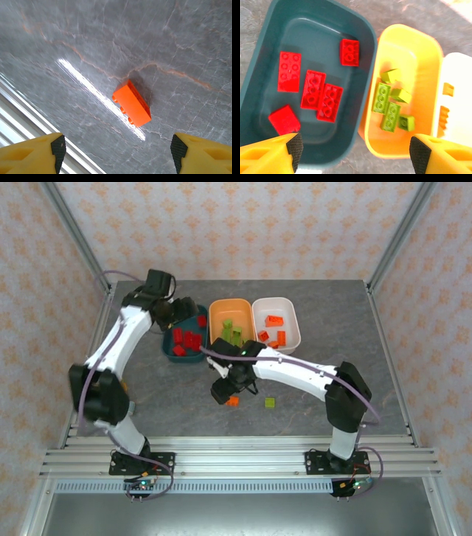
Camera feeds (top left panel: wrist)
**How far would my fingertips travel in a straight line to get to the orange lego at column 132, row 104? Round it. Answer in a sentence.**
The orange lego at column 132, row 104 is located 0.06 meters from the end effector's fingertips.

